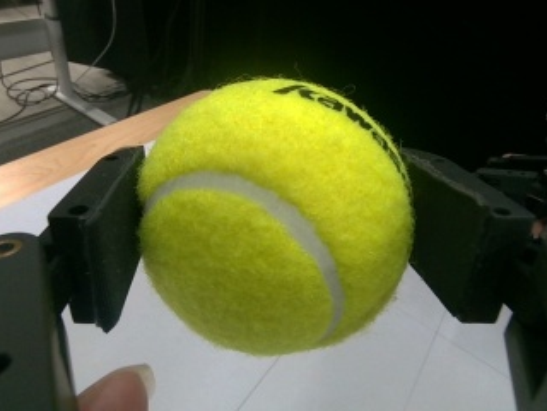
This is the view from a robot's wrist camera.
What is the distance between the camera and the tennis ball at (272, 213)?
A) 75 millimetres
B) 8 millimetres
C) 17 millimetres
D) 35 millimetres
A
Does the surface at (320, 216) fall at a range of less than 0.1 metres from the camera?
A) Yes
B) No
A
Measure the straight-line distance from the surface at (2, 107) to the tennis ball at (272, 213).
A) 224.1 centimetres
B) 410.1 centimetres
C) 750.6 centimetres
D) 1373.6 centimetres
A
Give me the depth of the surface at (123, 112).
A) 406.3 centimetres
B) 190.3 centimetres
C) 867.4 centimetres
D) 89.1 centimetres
B
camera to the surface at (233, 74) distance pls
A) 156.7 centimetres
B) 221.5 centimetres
A
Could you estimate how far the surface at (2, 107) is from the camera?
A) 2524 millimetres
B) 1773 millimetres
B
